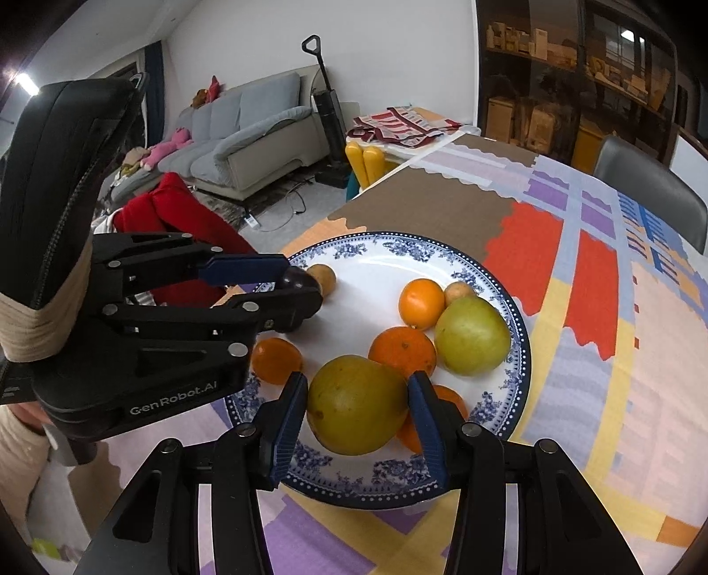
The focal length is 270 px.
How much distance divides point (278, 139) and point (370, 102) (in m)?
0.65

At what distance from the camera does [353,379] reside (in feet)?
0.35

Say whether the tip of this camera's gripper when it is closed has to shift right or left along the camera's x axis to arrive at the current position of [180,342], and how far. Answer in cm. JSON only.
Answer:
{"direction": "left", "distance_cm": 6.2}

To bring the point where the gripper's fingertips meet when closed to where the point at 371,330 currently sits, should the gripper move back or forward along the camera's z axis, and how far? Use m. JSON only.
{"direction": "forward", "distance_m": 0.068}

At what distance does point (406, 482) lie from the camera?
122 mm

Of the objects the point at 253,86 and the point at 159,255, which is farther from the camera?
the point at 253,86

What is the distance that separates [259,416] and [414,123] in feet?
4.70

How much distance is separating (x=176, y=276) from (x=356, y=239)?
0.16 metres

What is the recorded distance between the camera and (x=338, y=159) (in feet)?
5.79

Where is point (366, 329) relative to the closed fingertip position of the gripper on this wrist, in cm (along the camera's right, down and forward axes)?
(0.5, -1.9, 6.9)

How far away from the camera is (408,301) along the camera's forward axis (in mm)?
181

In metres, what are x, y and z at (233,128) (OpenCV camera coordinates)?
(-1.168, -1.659, 1.965)

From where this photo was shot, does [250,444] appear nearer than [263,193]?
Yes

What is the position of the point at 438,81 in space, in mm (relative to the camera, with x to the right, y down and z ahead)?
(437, -1227, 1075)

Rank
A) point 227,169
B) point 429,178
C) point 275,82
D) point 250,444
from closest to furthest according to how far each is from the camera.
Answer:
1. point 250,444
2. point 429,178
3. point 227,169
4. point 275,82

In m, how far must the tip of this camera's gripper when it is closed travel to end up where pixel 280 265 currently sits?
0.09

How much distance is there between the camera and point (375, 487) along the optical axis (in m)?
0.12

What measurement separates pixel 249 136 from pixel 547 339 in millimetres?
1708

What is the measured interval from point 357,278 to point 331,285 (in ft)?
0.09

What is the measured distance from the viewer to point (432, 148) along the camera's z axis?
1.352ft

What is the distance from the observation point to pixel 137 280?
0.346 ft

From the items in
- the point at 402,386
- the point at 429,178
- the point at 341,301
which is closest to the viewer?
the point at 402,386

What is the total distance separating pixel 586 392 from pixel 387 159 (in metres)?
1.15

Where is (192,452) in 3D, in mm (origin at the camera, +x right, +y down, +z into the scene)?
(-53, 47, 66)

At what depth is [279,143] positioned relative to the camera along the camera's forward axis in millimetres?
1511

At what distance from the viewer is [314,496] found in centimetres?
11.9

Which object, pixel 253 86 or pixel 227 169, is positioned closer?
pixel 227 169
